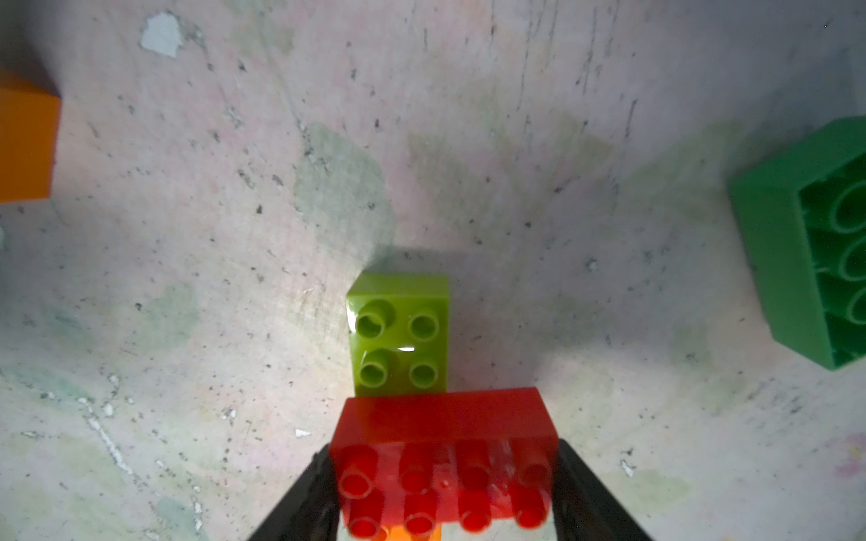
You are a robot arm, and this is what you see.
Q: How much up-down offset separates the green brick @ (798, 198) from the TCP's approach line in the tool frame in metres?
A: up 0.070
Q: How much farther forward along the gripper's pointing direction is the green brick @ (798, 198) than the fingertips in metres? Leave out the unit.
A: 0.018
Q: Quick one: is the green brick @ (798, 198) leftward of the tool tip?
A: no
